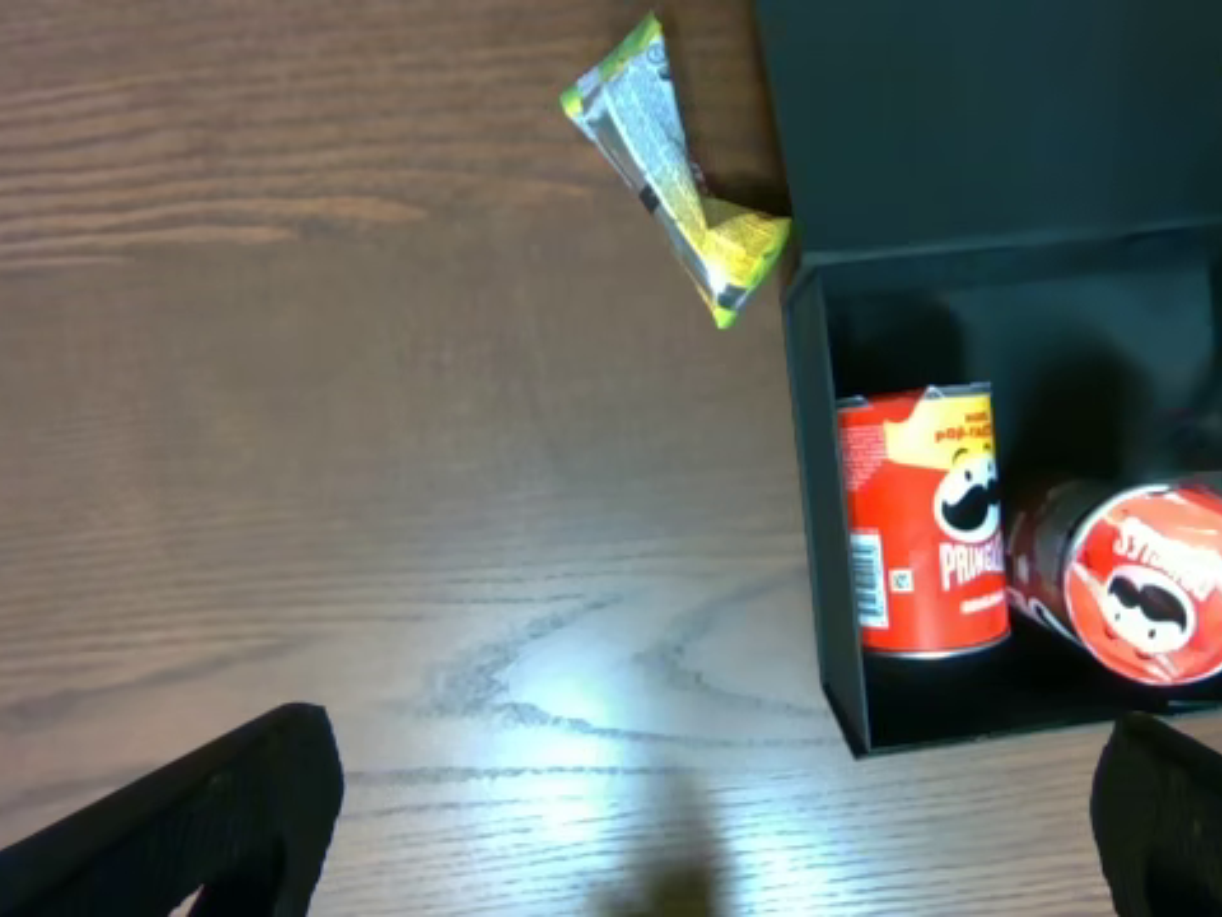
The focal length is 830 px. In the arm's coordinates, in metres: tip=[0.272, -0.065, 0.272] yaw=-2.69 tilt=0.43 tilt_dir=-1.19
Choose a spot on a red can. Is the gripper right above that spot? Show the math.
Red can: pixel (917, 434)
Spot straight below the gripper: (688, 518)
Offset right in the image ≈ 0.085 m
Offset up in the image ≈ 0.039 m
Image right, in the arm's axes = (cos(yaw), sin(yaw)) = (cos(-2.69), sin(-2.69)) = (-0.900, -0.436)
Image up, in the arm's axes = (-sin(yaw), cos(yaw)) = (0.436, -0.900)
Move = offset right × image right + offset up × image up = 0.085 × (-0.900, -0.436) + 0.039 × (0.436, -0.900) = (-0.059, -0.072) m
Target = tip + move = (0.272, -0.065) + (-0.059, -0.072) = (0.213, -0.137) m
Length of the move = √((-0.059)² + (-0.072)²) = 0.093 m
Lined up (within 0.02 m)? 0.093 ≥ 0.02, so no
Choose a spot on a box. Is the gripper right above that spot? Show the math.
Box: pixel (1037, 154)
Spot straight below the gripper: (688, 518)
Offset right in the image ≈ 0.123 m
Offset up in the image ≈ 0.139 m
Image right, in the arm's axes = (cos(yaw), sin(yaw)) = (cos(-2.69), sin(-2.69)) = (-0.900, -0.436)
Image up, in the arm's axes = (-sin(yaw), cos(yaw)) = (0.436, -0.900)
Move = offset right × image right + offset up × image up = 0.123 × (-0.900, -0.436) + 0.139 × (0.436, -0.900) = (-0.050, -0.179) m
Target = tip + move = (0.272, -0.065) + (-0.050, -0.179) = (0.222, -0.244) m
Length of the move = √((-0.050)² + (-0.179)²) = 0.186 m
Lined up (within 0.02 m)? 0.186 ≥ 0.02, so no
